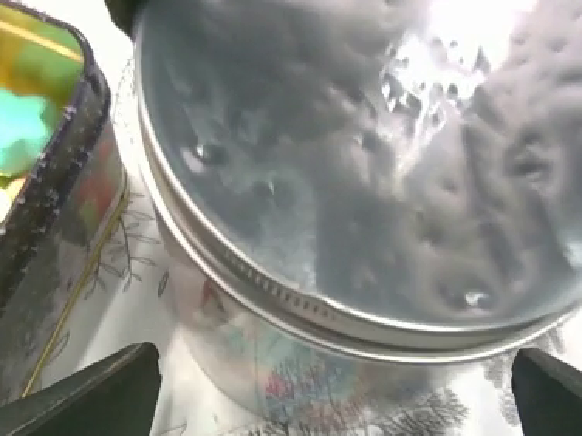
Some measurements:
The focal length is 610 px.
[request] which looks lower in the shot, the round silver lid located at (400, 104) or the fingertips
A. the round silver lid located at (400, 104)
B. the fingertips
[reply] B
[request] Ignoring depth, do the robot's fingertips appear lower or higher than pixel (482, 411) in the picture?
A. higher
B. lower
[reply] A
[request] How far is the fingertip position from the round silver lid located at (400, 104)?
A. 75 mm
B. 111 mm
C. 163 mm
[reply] A
